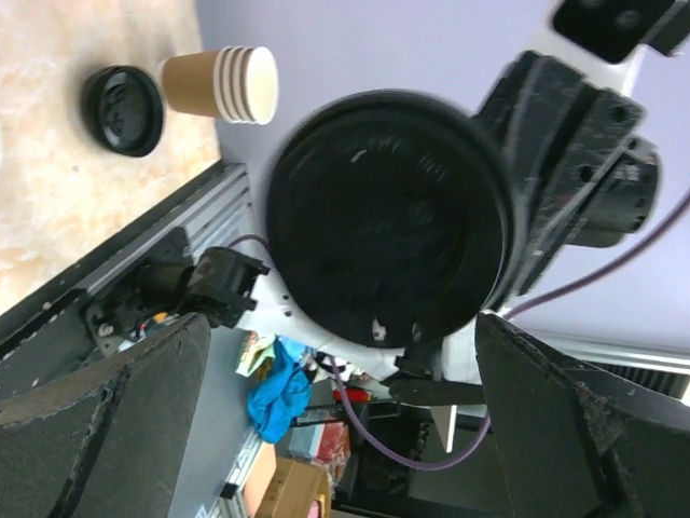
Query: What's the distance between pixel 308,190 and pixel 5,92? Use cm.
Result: 38.7 centimeters
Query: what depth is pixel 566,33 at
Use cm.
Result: 22.6 centimeters
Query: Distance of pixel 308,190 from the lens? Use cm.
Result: 13.4 centimeters
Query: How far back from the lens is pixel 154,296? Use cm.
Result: 54.2 centimeters
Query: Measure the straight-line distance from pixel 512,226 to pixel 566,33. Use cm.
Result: 14.6 centimeters
